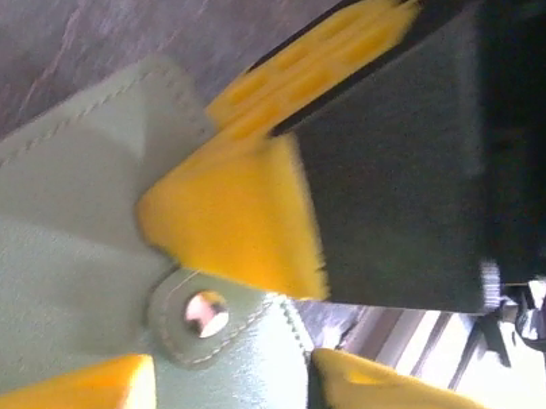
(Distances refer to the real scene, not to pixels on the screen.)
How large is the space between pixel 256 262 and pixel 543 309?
25.0 cm

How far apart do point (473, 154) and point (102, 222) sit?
6.9 centimetres

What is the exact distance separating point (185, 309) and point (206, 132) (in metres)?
0.04

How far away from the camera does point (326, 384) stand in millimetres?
79

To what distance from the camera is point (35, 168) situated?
0.310ft

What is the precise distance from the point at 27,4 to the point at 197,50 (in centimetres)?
4.9

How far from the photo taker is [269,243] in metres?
0.10

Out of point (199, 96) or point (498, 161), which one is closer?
point (498, 161)

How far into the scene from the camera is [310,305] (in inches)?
7.01

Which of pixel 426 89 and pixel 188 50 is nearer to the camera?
pixel 426 89

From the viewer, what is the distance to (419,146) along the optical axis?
0.09 meters

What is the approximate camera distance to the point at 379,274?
0.331 ft

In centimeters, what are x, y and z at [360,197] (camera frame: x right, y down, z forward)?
(1.5, -0.1, 9.3)

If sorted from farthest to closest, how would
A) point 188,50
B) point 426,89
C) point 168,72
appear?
point 188,50, point 168,72, point 426,89

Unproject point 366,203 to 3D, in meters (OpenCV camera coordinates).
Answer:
(0.016, 0.000, 0.094)

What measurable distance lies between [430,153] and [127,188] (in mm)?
58

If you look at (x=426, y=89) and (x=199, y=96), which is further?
(x=199, y=96)

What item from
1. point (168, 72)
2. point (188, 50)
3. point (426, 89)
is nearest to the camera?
point (426, 89)

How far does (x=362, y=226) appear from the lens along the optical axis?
3.77 inches

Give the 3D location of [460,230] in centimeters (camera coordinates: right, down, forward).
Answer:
(3.3, 0.4, 9.7)

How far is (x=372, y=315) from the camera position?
20.7 centimetres

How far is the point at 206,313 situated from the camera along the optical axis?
4.63 inches

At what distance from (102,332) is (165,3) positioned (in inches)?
3.36
